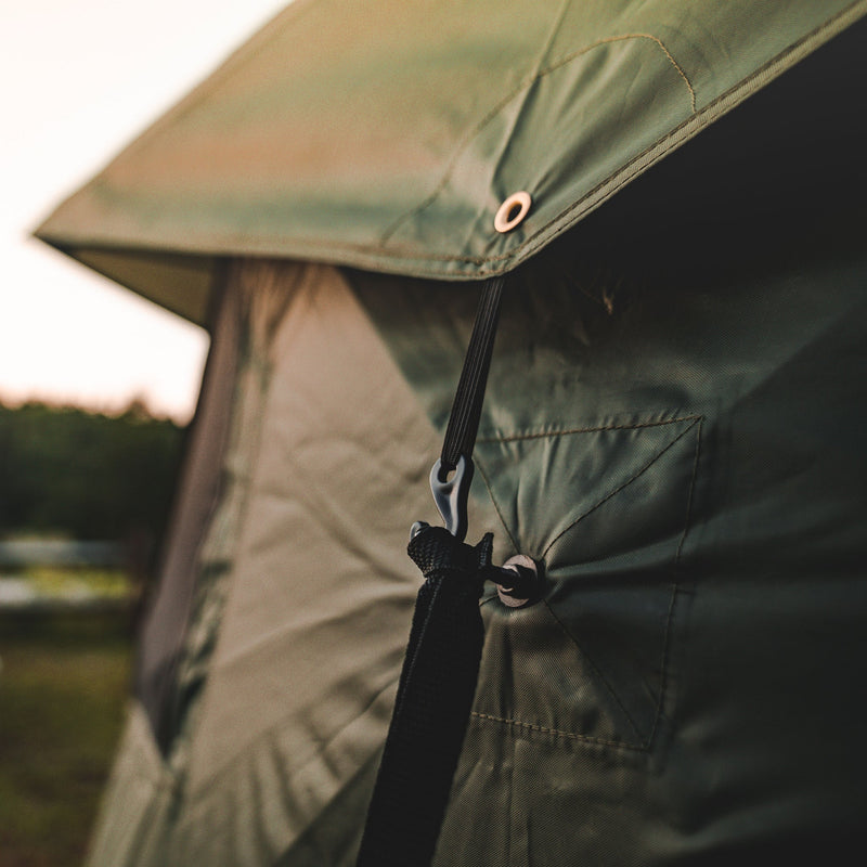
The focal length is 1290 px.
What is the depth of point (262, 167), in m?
0.79
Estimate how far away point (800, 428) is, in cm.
51.7
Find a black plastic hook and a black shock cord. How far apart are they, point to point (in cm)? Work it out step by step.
Black plastic hook: pixel (453, 494), depth ≈ 55.2 cm
Black shock cord: pixel (473, 379), depth ≈ 56.1 cm
Gap across the image ≈ 5.0 cm
Depth gap = 56.1 − 55.2 = 0.9 cm
Distance = √(gap across the image² + depth gap²) = √(5.0² + 0.9²) = 5.1 cm
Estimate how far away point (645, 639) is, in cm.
54.5
